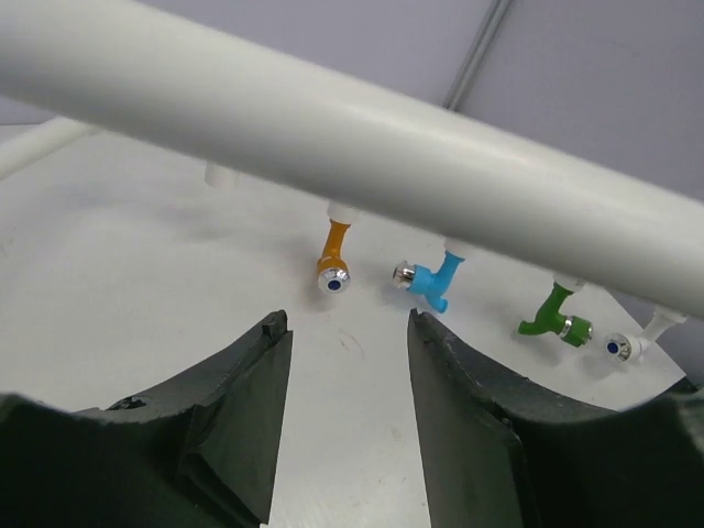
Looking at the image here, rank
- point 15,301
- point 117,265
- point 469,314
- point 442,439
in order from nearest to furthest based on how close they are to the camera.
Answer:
point 442,439, point 15,301, point 117,265, point 469,314

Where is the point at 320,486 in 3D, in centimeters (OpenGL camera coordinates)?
(-3.3, -20.5, -40.8)

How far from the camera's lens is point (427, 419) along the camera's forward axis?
4.49 inches

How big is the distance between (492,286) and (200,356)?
42.3 centimetres

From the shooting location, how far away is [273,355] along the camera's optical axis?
11.7 cm

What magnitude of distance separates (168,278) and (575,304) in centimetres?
59.1

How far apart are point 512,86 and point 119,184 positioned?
29.23 inches

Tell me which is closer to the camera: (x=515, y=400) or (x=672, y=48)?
(x=515, y=400)

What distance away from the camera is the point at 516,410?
0.214 ft

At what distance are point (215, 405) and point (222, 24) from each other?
688 mm

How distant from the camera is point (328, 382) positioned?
18.88 inches

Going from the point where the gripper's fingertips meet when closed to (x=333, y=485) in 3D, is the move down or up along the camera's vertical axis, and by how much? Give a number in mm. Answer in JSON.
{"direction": "down", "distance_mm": 189}

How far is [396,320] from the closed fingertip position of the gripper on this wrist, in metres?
0.417

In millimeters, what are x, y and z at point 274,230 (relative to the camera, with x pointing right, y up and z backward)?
(-113, 57, -608)

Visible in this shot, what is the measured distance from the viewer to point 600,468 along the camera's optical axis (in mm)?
41

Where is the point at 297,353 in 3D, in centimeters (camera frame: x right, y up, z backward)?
(-6.5, -9.4, -49.2)

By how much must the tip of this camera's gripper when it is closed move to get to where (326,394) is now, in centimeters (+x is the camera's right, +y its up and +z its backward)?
(-3.0, -11.7, -32.0)

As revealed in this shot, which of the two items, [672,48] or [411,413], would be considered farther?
[672,48]

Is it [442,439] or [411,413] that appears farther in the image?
[411,413]

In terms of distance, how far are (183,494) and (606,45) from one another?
877mm

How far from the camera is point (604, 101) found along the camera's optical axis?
28.67 inches

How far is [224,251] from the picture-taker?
0.561 m

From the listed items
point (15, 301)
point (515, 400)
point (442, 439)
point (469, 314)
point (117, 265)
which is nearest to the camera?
point (515, 400)

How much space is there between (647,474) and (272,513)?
1.357 feet

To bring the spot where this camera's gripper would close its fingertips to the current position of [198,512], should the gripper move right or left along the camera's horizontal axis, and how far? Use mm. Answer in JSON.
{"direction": "left", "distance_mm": 24}

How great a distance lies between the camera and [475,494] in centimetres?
7.0

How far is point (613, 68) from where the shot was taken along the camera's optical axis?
703 mm
